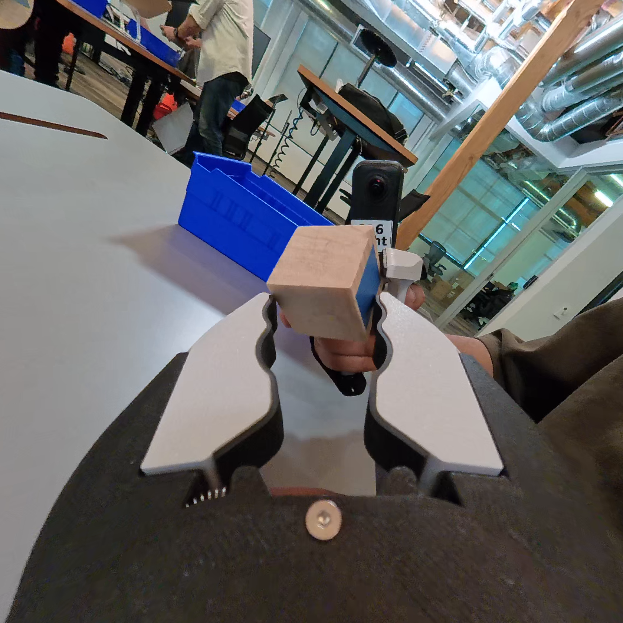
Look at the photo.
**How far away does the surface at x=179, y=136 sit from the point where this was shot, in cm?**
290.4 centimeters

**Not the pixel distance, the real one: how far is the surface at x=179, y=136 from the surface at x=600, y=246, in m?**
3.886 meters

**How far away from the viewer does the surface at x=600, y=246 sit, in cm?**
242.2 centimeters

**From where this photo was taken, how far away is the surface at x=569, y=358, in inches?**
12.4 inches

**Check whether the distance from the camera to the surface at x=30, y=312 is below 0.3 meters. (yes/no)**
yes

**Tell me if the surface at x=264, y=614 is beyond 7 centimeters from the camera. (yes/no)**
no

